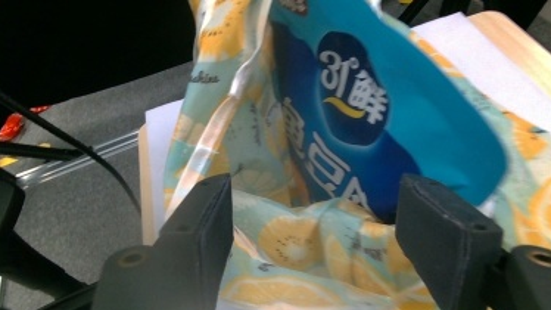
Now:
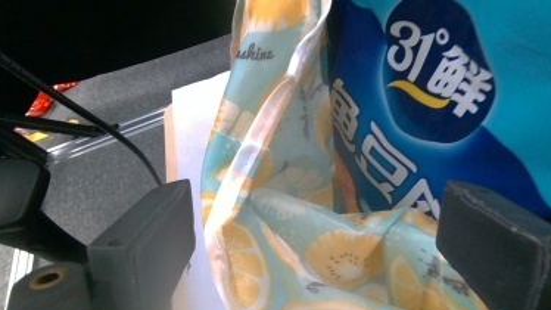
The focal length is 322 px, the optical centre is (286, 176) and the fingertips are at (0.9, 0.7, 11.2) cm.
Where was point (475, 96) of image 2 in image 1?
[379, 108]
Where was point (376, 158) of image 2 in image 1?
[320, 162]
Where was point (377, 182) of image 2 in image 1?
[323, 182]
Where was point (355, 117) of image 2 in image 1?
[302, 128]
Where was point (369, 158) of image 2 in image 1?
[314, 163]
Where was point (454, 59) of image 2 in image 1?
[363, 80]
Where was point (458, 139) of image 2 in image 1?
[372, 142]
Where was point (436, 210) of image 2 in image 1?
[364, 201]
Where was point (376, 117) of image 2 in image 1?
[317, 128]
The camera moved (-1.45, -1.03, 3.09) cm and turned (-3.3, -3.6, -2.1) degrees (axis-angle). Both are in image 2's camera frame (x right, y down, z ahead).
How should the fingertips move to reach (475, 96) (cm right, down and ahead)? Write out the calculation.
Same point in image 1: (379, 108)
Lens distortion: small
Without the rotation = (379, 108) rotated by (3.3, 3.6, 2.1) degrees = (406, 91)
Shift in x = 406 - 475 = -69 px
Pixels from centre = 406 - 286 = 120 px
Depth = (focal length · move right - pixels from centre · move ahead) / shift = (322 · (-1.45) - 120 · 3.09) / (-69) = (-466.9 - 370.8) / (-69) = -837.7 / (-69) = 12.1 cm
Right of the camera = (x - centre x) · depth / focal length = (475 - 286) · 12.1 / 322 = 7.1 cm
Down from the camera = (y - centre y) · depth / focal length = (96 - 176) · 12.1 / 322 = -3.0 cm
From the fingertips = (right, down, depth) - fingertips = (7.1, -3.0, 12.1) - (0.9, 0.7, 11.2) = (6.2, -3.7, 0.9) cm
Between the fingers? no
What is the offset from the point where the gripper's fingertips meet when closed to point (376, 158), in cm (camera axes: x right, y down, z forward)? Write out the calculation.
Same point in image 1: (320, 162)
Lens distortion: small
Without the rotation = (320, 162) rotated by (3.3, 3.6, 2.1) degrees = (342, 145)
Shift in x = 342 - 376 = -34 px
Pixels from centre = 342 - 286 = 56 px
Depth = (focal length · move right - pixels from centre · move ahead) / shift = (322 · (-1.45) - 56 · 3.09) / (-34) = (-466.9 - 173.04) / (-34) = -639.94 / (-34) = 18.8 cm
Right of the camera = (x - centre x) · depth / focal length = (376 - 286) · 18.8 / 322 = 5.3 cm
Down from the camera = (y - centre y) · depth / focal length = (158 - 176) · 18.8 / 322 = -1.1 cm
From the fingertips = (right, down, depth) - fingertips = (5.3, -1.1, 18.8) - (0.9, 0.7, 11.2) = (4.4, -1.8, 7.6) cm
Between the fingers? no
